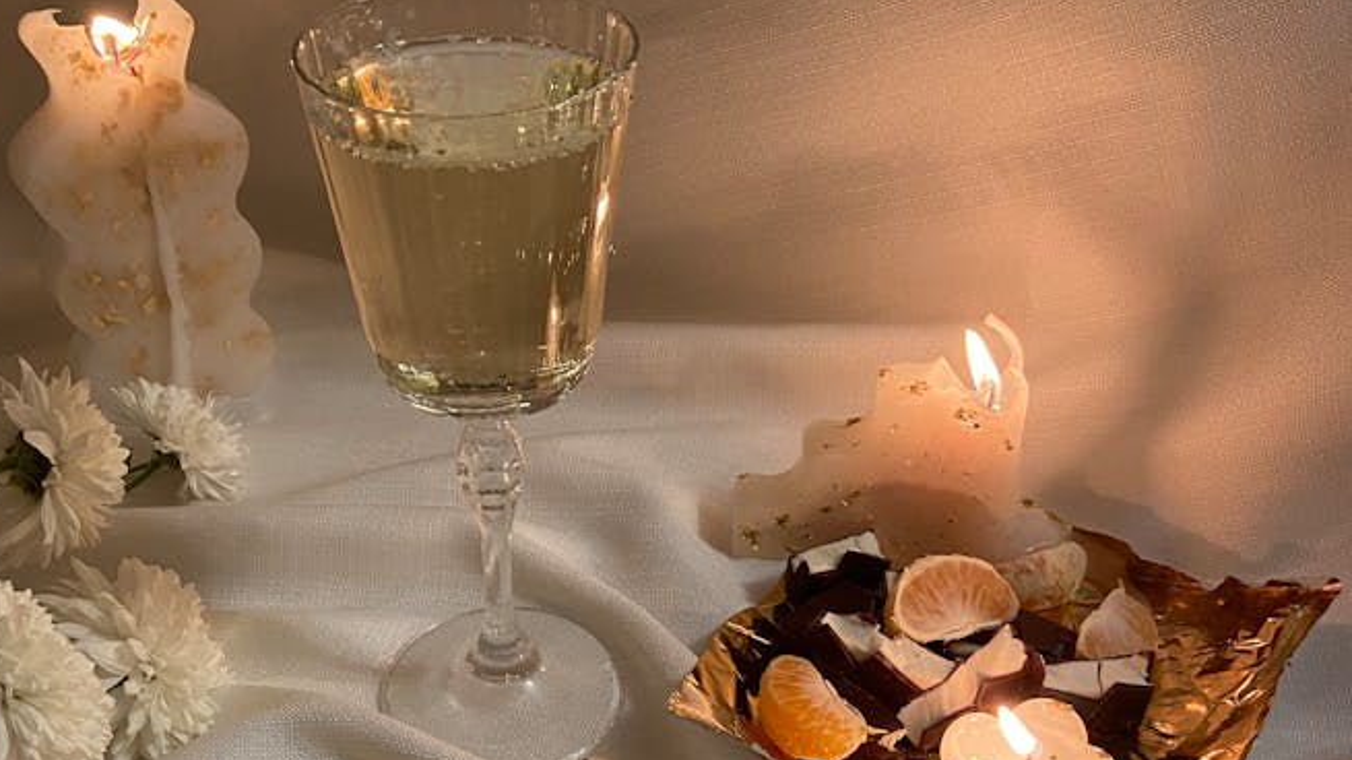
depth from camera for the gold foil wrapper at <1152, 754>
Answer:
642 mm
Depth estimate for pixel <659, 616>, please.
Answer:
698 mm
Tell me how far it is between the wine glass at <479, 292> and the gold foil wrapper at <1152, 754>.
Answer:
166 mm
Work out how far the lit wavy candle at <141, 203> is from the camera's viewpoint.
Answer:
734 mm
For the wine glass at <479, 292> and pixel <607, 494>, which is farther from the camera?
Answer:
Pixel <607, 494>
